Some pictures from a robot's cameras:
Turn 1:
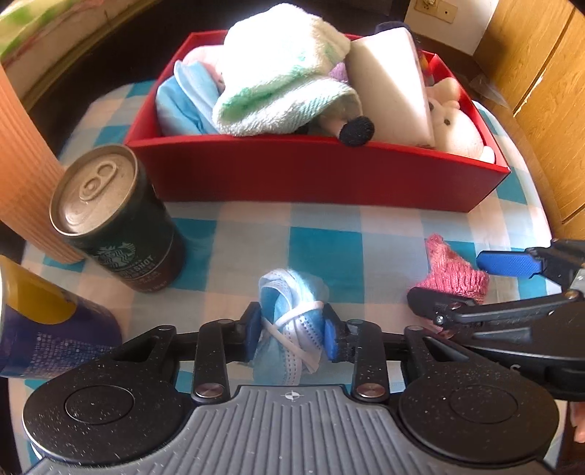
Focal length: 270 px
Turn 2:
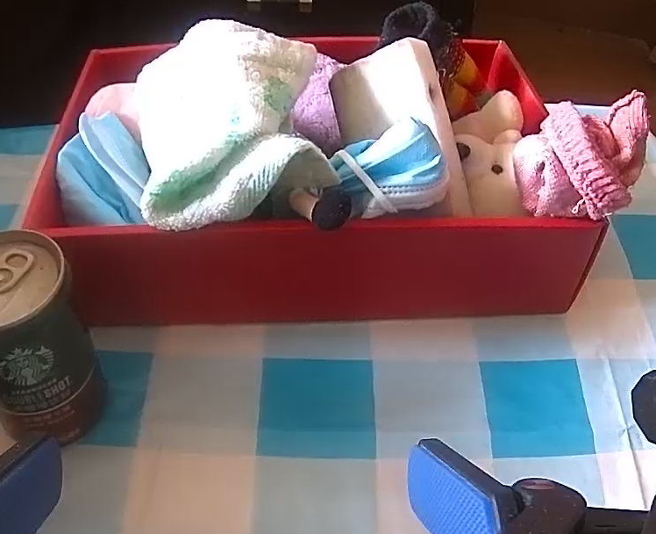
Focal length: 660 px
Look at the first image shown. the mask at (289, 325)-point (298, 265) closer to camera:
the mask at (289, 325)
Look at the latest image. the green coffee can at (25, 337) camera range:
220 mm
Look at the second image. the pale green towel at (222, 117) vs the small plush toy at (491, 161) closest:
the pale green towel
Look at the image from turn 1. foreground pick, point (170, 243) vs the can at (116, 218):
the can at (116, 218)
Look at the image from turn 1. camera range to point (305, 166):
169 mm
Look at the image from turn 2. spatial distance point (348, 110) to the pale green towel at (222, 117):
87 mm
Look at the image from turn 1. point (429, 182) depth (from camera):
180 mm
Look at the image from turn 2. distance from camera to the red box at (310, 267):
307 mm
